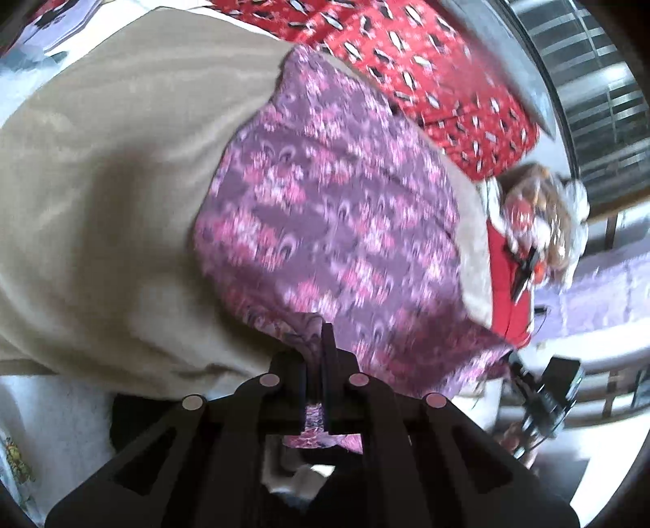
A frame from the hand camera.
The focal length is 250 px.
point (139, 319) distance to camera (cm): 16.5
point (201, 132) camera depth (cm): 21.4
measured depth of point (178, 348) (cm): 18.0
point (303, 70) or point (198, 253) farther away: point (303, 70)
